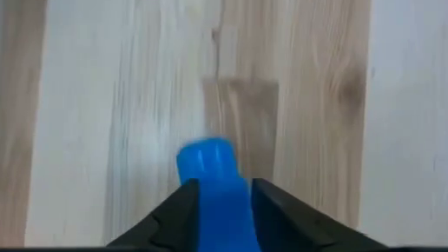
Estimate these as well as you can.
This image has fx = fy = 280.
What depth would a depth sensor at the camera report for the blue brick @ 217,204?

About 11.4 cm from the camera.

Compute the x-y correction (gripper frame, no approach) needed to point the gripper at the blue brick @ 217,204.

0.4 cm left and 0.7 cm down.

